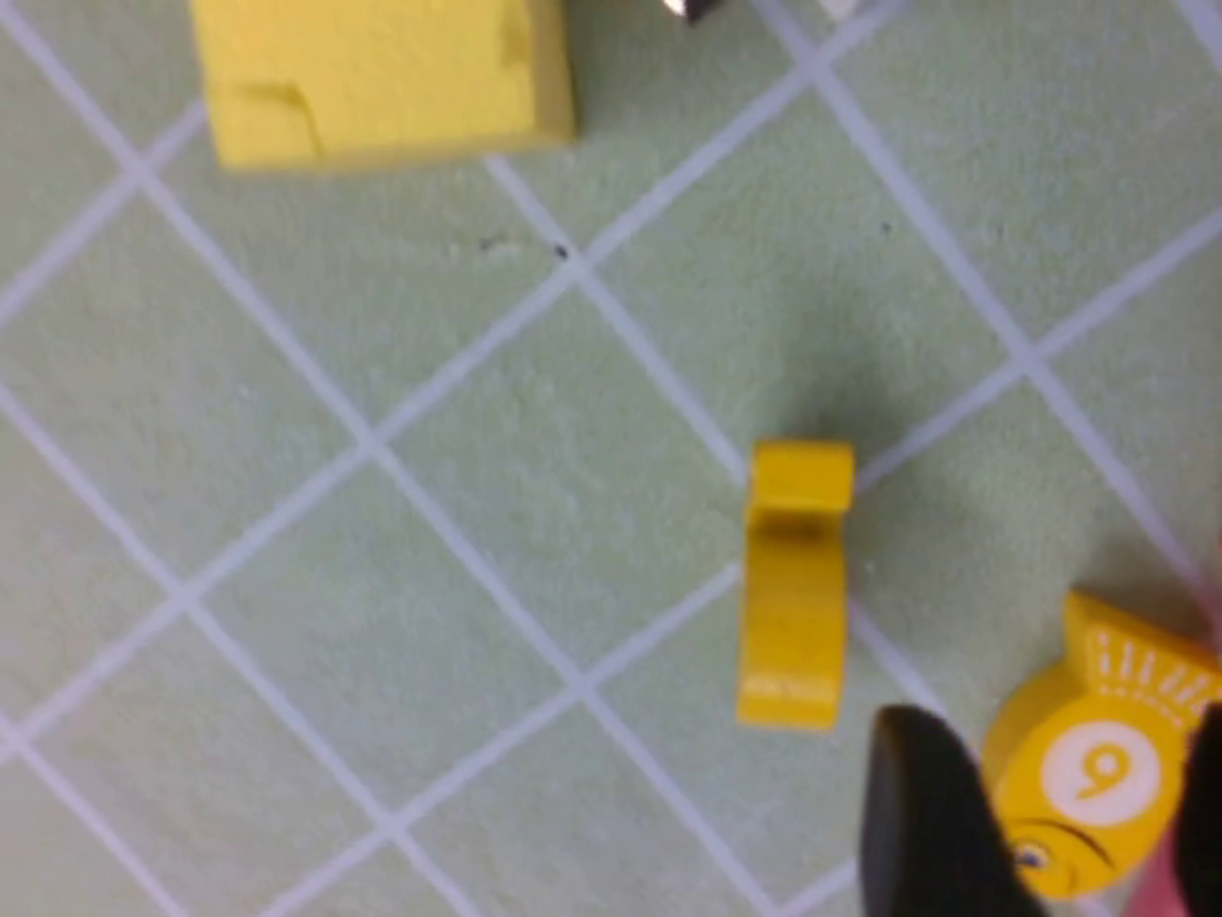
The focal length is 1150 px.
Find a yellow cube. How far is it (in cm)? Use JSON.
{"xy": [382, 77], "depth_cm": 11.9}
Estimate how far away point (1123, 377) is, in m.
0.151
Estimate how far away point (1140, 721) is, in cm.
14.7
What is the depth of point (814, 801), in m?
0.171
